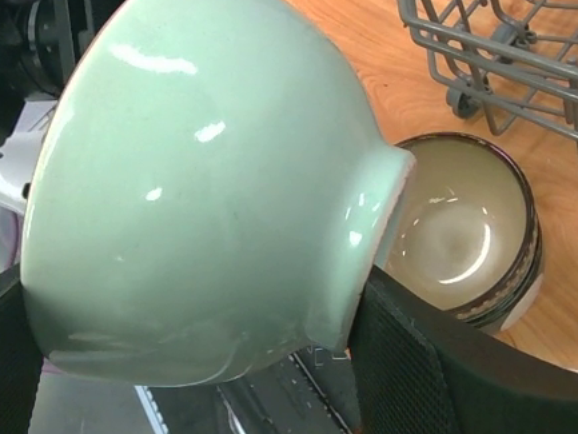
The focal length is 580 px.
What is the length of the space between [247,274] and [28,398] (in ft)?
0.184

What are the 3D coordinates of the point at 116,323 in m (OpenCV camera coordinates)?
(-0.035, 0.022, 0.115)

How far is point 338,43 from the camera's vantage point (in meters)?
0.563

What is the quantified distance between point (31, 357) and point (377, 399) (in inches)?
2.91

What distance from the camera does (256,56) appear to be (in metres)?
0.119

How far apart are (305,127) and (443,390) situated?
2.32 inches

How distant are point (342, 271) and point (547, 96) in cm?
37.8

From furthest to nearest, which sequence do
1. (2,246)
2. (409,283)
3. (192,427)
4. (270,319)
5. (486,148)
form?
1. (2,246)
2. (192,427)
3. (409,283)
4. (486,148)
5. (270,319)

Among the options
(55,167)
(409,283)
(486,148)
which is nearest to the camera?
(55,167)

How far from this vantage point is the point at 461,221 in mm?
377

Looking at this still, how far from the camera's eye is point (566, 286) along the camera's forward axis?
386mm

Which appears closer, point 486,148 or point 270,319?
point 270,319

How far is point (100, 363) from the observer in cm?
12.3

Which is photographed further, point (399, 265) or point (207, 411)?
point (207, 411)

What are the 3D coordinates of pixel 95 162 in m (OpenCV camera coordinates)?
(-0.037, -0.010, 0.106)

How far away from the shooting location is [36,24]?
23.7 centimetres

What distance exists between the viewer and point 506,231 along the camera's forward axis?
334 mm

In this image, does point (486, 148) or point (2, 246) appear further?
point (2, 246)

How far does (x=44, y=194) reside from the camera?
107 mm

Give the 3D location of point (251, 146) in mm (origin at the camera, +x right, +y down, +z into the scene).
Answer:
(-8, -14, 114)

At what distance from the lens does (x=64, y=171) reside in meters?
0.106

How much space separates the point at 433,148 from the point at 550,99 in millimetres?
143

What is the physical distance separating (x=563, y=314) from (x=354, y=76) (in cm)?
29.8
